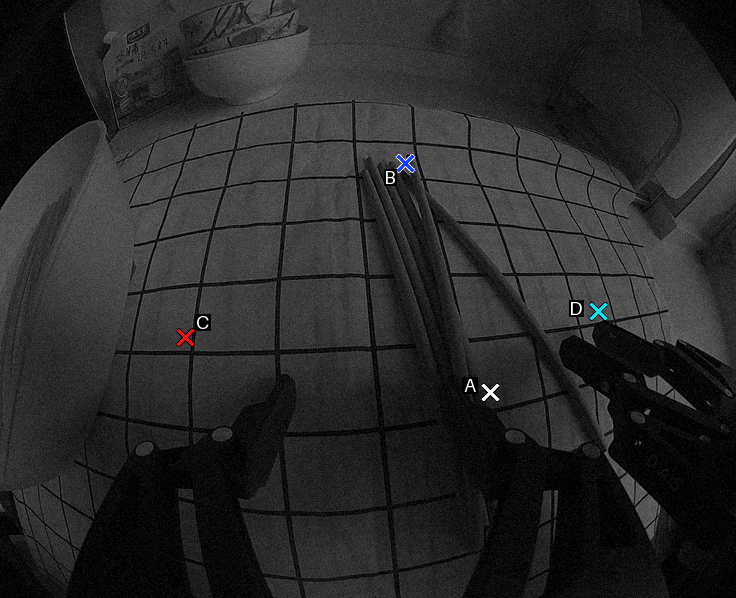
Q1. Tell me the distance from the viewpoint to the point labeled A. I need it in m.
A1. 0.130 metres

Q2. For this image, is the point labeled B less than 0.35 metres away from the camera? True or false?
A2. true

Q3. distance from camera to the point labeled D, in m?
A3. 0.156 metres

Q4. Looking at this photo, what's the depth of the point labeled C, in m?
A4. 0.127 metres

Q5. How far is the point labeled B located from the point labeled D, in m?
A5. 0.182 metres

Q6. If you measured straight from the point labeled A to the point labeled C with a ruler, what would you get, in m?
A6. 0.162 metres

